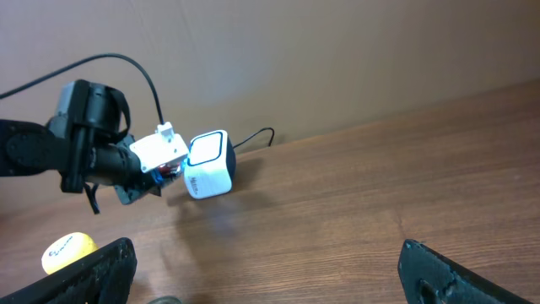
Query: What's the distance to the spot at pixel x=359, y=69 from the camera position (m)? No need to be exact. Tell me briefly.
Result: From the viewpoint of this photo, the spot at pixel x=359, y=69 is 0.57 m away.
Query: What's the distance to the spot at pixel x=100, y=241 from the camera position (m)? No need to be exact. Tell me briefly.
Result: From the viewpoint of this photo, the spot at pixel x=100, y=241 is 0.51 m away.
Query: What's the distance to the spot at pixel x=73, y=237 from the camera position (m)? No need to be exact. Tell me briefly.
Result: From the viewpoint of this photo, the spot at pixel x=73, y=237 is 0.35 m away.
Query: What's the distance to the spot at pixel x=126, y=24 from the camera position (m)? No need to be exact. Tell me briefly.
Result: From the viewpoint of this photo, the spot at pixel x=126, y=24 is 0.57 m away.
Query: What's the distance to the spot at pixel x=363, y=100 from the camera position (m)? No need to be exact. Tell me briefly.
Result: From the viewpoint of this photo, the spot at pixel x=363, y=100 is 0.59 m away.
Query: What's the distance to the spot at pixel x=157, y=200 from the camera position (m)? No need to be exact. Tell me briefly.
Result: From the viewpoint of this photo, the spot at pixel x=157, y=200 is 0.59 m away.
